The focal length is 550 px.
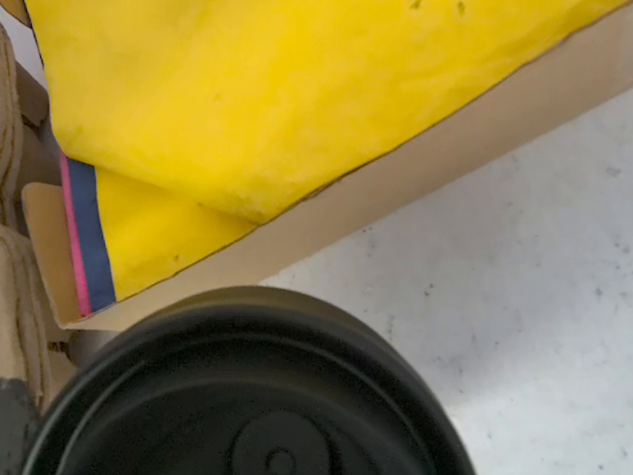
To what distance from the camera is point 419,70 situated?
0.163m

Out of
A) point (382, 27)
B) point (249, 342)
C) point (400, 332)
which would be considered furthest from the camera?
point (400, 332)

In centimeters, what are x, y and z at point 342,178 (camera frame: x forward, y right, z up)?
(15.9, 0.6, 1.5)

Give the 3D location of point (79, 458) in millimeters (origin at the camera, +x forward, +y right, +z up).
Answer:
(82, -38, -33)

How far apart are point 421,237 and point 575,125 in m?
0.055

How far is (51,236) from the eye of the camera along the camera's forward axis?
0.653 feet

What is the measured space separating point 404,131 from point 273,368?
88mm

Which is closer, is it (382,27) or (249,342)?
(249,342)

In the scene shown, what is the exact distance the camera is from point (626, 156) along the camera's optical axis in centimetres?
17.8

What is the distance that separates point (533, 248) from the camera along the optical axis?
18.3 centimetres

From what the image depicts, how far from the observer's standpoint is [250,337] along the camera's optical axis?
9.5cm

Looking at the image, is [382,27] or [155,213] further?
[155,213]

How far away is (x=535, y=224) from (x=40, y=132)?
23.2 cm

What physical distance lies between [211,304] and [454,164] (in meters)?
0.107

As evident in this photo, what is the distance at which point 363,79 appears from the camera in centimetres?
16.7

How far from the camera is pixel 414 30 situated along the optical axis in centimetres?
16.8

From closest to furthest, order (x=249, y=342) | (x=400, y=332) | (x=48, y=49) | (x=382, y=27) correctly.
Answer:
(x=249, y=342)
(x=382, y=27)
(x=400, y=332)
(x=48, y=49)

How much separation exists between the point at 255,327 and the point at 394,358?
0.98 inches

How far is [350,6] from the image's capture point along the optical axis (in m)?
0.177

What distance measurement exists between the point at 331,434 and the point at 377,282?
115 mm

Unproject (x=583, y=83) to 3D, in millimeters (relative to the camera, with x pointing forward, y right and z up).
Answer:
(162, 69, 38)

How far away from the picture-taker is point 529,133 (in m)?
0.181

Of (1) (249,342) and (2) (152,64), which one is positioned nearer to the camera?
(1) (249,342)
